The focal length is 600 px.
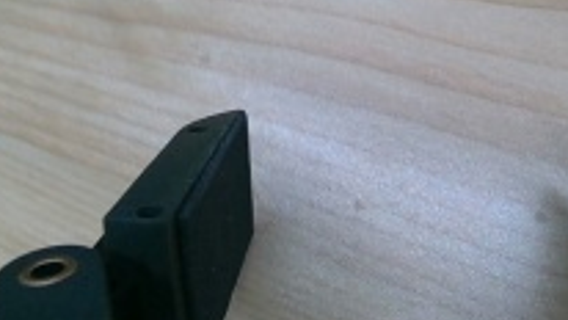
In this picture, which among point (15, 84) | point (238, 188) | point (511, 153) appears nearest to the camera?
point (238, 188)

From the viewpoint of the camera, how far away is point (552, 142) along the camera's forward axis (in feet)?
0.36

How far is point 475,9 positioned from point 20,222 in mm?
100

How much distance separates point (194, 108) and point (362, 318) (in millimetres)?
53

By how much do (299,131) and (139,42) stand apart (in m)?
0.04

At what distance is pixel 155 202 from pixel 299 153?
4.9cm

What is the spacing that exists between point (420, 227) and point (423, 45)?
40 mm

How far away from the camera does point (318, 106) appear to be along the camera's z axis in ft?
0.39

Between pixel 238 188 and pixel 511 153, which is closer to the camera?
pixel 238 188

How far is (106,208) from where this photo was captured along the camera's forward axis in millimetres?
116

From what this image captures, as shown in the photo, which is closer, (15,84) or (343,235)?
(343,235)

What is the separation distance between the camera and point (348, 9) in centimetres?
13.0

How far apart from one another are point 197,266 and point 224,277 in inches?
0.43

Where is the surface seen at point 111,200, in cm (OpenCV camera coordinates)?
(-3.1, 0.7, 11.7)

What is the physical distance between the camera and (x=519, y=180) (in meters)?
0.11

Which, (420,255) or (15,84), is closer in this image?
(420,255)

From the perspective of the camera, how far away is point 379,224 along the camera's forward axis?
10.8 cm

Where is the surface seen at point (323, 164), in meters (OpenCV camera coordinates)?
(0.008, 0.001, 0.114)

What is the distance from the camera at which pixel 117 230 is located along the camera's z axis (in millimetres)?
68

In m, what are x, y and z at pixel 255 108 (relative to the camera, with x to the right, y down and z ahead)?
(-0.005, -0.010, 0.122)

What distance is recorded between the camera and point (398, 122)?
0.12m

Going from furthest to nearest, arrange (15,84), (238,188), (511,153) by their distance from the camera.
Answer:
(15,84) → (511,153) → (238,188)

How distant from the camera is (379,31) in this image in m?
0.13
